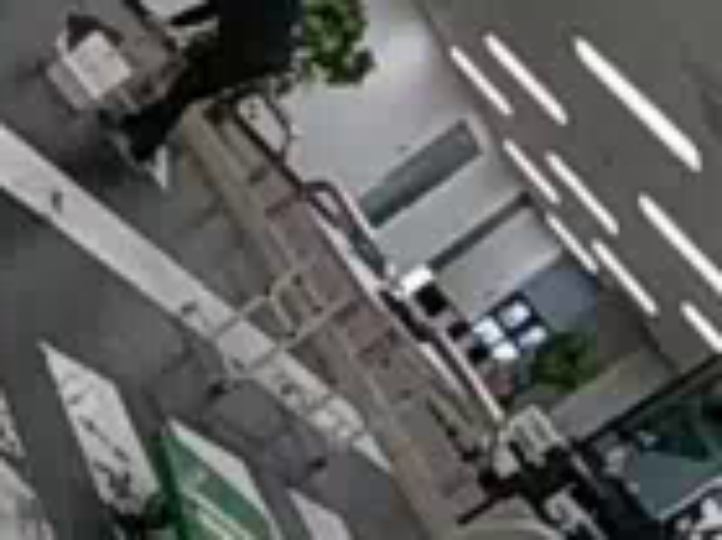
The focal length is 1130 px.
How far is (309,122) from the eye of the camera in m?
8.335

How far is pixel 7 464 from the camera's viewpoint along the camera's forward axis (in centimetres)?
254.3

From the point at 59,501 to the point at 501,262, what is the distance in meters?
6.671

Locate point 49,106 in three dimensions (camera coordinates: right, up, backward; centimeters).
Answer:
(-150.5, 78.9, -527.7)

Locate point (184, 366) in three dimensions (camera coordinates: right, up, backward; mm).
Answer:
(-711, -381, -4463)

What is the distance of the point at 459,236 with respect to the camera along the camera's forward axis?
8927 millimetres

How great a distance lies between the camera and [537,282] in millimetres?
9158

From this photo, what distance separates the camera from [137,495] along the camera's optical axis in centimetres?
313.6

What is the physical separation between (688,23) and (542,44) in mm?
2539

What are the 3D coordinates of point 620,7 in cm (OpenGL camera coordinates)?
(145.9, 150.7, -661.7)

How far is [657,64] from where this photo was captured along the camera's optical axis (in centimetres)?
674.4

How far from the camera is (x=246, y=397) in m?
5.014

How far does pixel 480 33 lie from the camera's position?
8.331 metres

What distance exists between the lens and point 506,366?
30.576 ft
